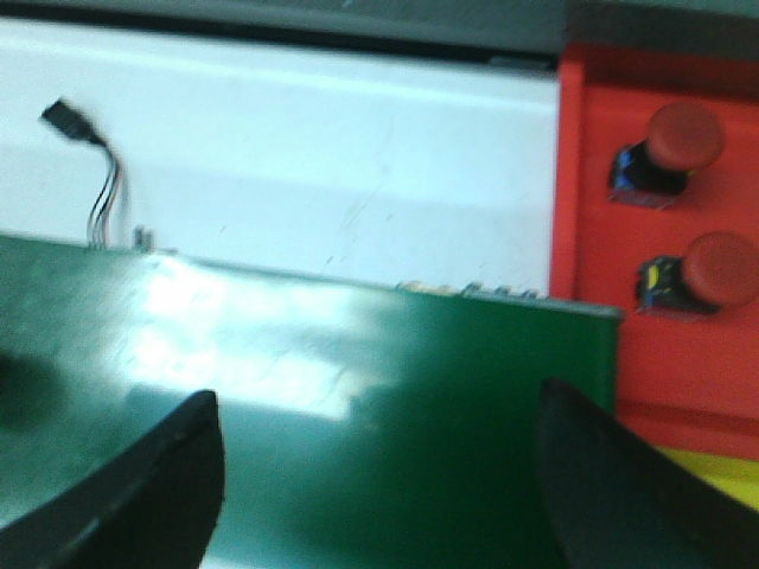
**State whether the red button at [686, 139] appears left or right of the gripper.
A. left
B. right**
B

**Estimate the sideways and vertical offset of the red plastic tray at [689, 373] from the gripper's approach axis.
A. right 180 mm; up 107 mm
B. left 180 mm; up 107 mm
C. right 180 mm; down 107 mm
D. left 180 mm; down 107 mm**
C

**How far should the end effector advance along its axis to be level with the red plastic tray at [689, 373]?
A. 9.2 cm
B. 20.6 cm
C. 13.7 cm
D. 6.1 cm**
B

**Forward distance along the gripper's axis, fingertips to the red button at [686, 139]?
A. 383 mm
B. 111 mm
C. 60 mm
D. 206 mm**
D

